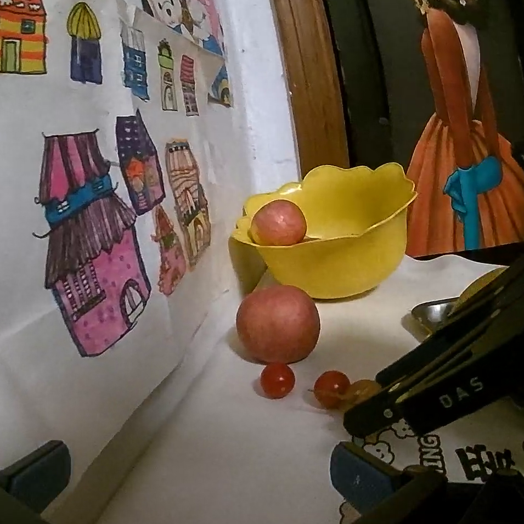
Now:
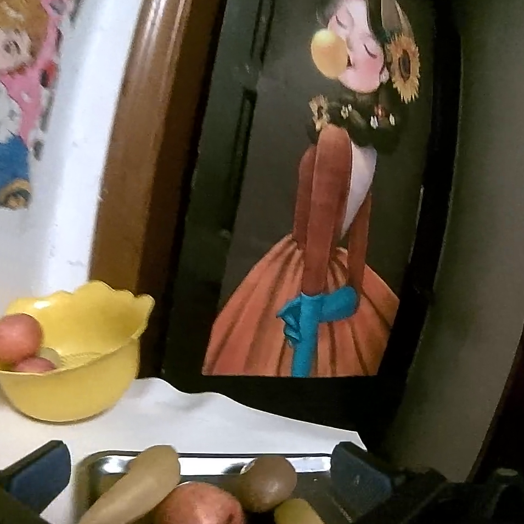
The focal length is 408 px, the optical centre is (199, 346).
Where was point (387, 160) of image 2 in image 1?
[485, 35]
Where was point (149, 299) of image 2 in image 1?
[395, 168]
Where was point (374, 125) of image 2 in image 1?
[463, 4]
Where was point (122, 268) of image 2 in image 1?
[335, 154]
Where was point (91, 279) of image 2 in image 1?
[304, 171]
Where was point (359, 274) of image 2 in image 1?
[496, 143]
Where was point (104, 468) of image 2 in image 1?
[434, 315]
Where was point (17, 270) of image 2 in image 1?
[241, 169]
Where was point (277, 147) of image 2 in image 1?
[399, 35]
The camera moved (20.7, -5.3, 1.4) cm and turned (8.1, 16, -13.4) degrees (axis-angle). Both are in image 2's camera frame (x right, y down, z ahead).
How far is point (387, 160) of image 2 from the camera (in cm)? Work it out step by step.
Match in image 1: (485, 35)
Lens distortion: too large to triangulate
Depth ≈ 93.2 cm
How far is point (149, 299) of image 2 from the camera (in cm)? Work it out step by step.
Match in image 1: (395, 168)
Lens distortion: too large to triangulate
Depth ≈ 48.4 cm
